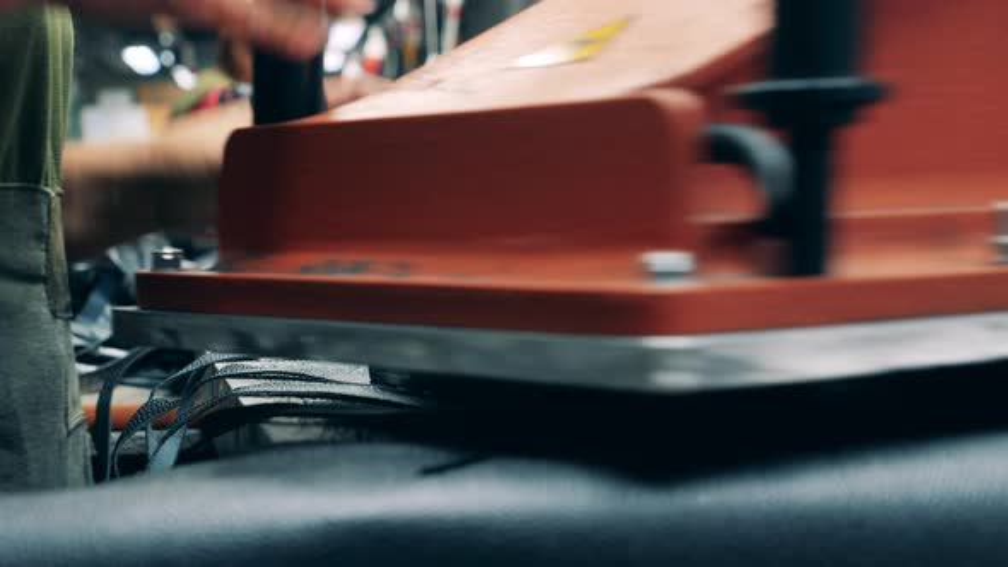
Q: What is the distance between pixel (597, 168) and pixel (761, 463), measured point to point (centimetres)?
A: 14.8 centimetres
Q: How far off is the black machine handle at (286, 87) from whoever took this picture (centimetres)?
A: 103.3 centimetres
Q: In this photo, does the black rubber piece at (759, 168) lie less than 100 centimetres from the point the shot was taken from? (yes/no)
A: yes
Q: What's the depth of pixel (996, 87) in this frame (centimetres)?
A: 90.6 centimetres
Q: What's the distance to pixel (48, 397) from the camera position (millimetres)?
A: 1105 millimetres
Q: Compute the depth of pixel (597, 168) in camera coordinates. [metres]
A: 0.824 metres
